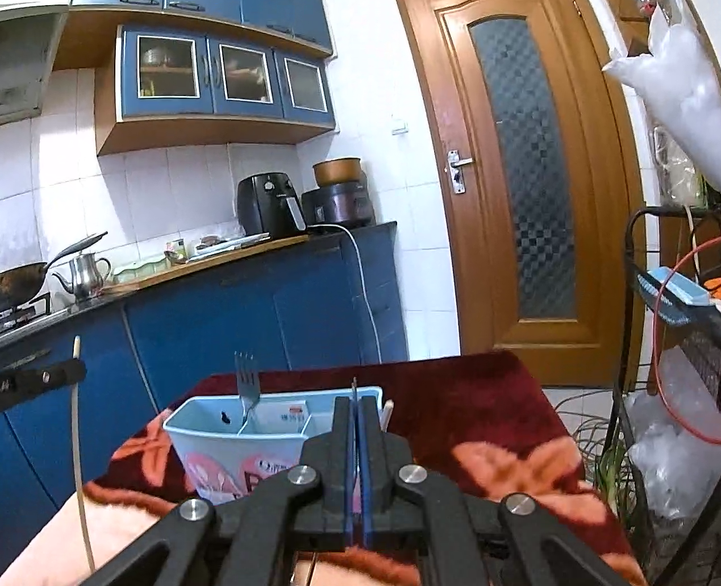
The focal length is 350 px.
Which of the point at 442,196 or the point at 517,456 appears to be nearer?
the point at 517,456

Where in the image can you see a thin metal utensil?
(354, 385)

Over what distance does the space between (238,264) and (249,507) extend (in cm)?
96.5

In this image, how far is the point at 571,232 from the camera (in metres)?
1.174

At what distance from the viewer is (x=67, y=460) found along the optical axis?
516 millimetres

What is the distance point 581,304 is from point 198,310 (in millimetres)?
1377

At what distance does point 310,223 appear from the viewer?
1552 millimetres

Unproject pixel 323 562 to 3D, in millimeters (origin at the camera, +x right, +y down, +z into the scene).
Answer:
(-27, 207, 210)

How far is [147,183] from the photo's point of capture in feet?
3.803

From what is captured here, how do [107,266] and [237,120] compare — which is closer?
[107,266]

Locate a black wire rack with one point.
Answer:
(701, 354)

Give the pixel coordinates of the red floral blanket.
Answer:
(492, 424)

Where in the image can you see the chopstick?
(76,435)

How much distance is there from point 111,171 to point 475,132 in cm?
142.6

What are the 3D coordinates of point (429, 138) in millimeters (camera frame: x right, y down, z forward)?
(309, -688, 1427)

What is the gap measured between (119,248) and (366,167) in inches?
46.12

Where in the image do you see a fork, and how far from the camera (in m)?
[248,378], 0.292 m

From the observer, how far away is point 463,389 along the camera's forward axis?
44.0cm

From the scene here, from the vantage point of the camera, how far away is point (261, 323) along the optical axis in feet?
3.375

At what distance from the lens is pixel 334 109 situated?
5.362 feet

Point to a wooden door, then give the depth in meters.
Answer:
[520, 179], 1.220 meters

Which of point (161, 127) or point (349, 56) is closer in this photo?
point (161, 127)

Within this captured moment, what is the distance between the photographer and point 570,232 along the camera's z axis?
117.8cm
